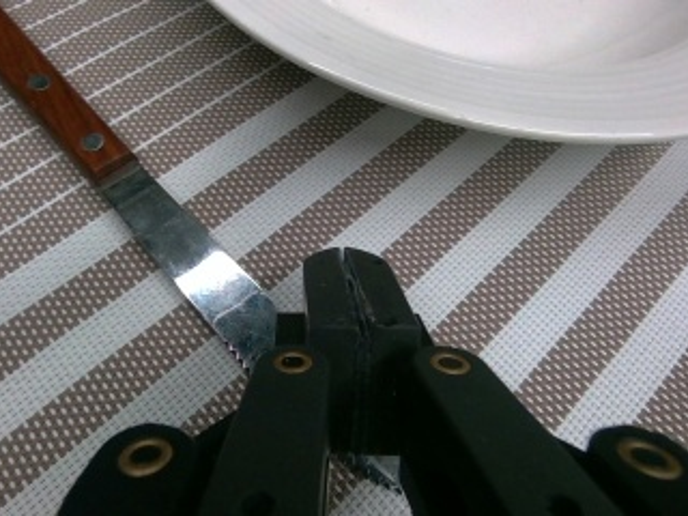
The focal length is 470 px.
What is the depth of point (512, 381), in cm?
11.0
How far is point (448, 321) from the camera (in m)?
0.115
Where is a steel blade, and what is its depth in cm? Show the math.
Location: (190, 252)
Opposite edges: (172, 280), (217, 243)
Size in pixels = sqrt((217 - 172)**2 + (280 - 243)**2) = 58 px
True size ~ 1.4 cm
Depth = focal length * true size / size in pixels = 470 * 1.4 / 58 = 11.3 cm
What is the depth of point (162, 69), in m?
0.145
